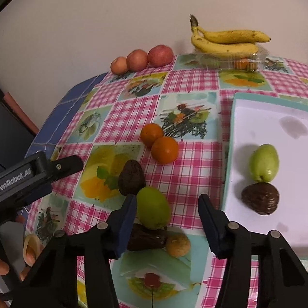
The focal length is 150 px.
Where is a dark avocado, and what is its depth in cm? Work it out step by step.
Pixel: (131, 178)
Edge pixels: (118, 178), (145, 176)
Apparent span = sqrt((145 - 118)^2 + (178 - 176)^2) = 27 px
Physical span: about 3.6 cm
Depth = focal length * physical span / apparent span = 150 * 3.6 / 27 = 20.0 cm
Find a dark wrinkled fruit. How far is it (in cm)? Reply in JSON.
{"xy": [146, 240], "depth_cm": 14.2}
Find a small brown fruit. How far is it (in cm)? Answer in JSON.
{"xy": [178, 245], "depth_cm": 13.4}
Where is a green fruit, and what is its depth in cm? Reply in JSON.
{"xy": [153, 208], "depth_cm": 15.0}
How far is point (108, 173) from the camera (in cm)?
23.4
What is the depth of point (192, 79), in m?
0.299
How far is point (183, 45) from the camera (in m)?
0.387
